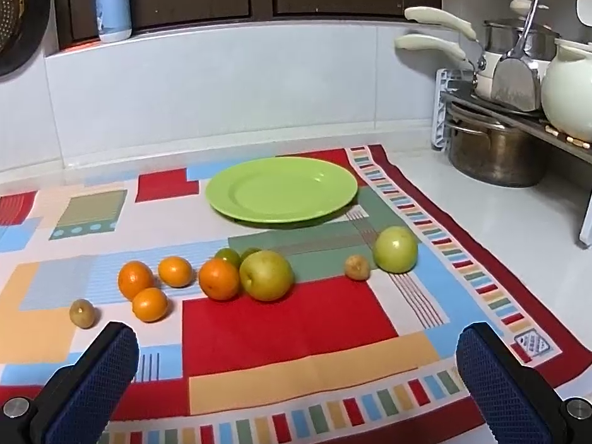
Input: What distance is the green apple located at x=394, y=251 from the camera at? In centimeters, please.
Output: around 39.0 centimeters
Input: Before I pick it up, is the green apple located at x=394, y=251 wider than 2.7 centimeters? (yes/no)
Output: yes
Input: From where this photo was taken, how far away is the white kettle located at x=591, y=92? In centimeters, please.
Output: around 37.0 centimeters
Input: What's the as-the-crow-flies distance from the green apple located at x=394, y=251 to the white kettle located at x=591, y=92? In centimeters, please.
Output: around 33.1 centimeters
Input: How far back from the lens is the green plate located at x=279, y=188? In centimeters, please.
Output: around 59.1 centimeters
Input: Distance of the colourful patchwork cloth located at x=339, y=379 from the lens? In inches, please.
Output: around 11.2 inches
